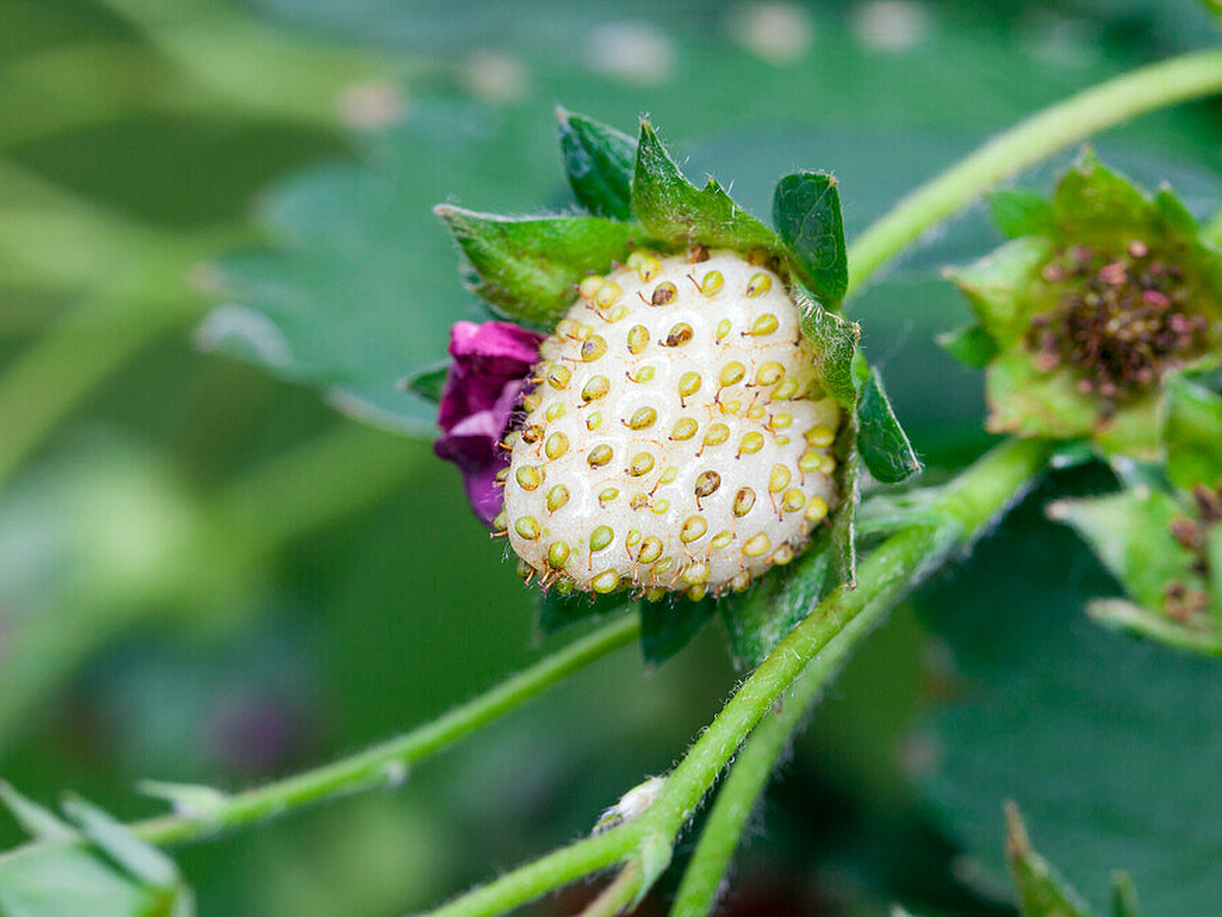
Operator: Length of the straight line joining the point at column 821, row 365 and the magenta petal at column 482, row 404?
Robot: 1.9 cm
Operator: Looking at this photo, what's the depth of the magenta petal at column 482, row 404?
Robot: 12.2 cm
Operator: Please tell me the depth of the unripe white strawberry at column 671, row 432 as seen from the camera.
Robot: 11.6 cm
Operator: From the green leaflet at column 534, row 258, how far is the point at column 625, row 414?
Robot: 1.2 cm
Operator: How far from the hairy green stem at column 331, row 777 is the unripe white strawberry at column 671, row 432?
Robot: 2.7 cm
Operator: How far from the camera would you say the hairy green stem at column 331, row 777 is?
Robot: 12.2 cm
